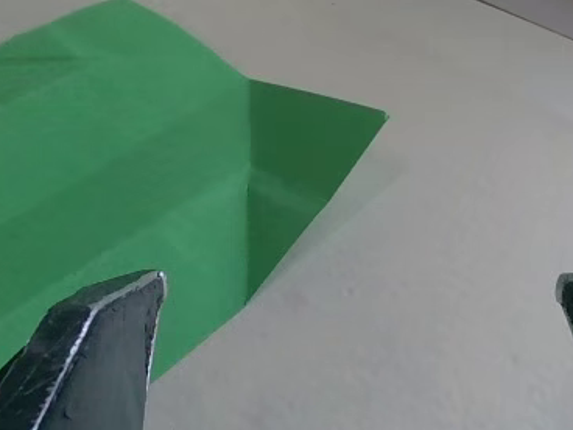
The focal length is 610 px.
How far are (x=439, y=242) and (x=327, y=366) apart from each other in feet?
0.185

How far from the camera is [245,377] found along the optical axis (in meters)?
0.156

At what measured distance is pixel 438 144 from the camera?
21.5cm

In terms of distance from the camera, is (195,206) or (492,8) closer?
(195,206)

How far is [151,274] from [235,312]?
69mm

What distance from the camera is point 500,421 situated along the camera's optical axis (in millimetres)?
149

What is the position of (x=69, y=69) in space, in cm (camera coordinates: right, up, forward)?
(-8.0, 5.3, 22.9)

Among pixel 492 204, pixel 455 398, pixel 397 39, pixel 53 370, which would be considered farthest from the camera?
pixel 397 39

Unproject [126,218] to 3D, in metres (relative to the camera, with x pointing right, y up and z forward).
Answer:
(-0.048, -0.001, 0.189)

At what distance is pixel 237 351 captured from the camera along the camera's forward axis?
162 mm

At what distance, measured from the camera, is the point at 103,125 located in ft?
0.694

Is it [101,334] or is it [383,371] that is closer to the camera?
[101,334]

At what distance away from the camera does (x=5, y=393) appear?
2.59 inches

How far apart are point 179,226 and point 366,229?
58 millimetres

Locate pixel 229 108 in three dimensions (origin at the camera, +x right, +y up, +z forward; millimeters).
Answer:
(-20, 38, 222)

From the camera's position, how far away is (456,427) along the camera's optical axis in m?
0.148

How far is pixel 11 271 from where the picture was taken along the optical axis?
174mm

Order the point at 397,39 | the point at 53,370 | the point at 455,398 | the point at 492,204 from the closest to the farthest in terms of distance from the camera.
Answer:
the point at 53,370
the point at 455,398
the point at 492,204
the point at 397,39

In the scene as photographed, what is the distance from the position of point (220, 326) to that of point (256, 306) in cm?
1.2

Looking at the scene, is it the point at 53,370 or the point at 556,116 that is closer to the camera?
the point at 53,370

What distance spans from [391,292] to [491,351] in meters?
0.032

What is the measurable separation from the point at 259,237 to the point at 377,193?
0.138 feet

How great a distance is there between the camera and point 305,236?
0.617ft
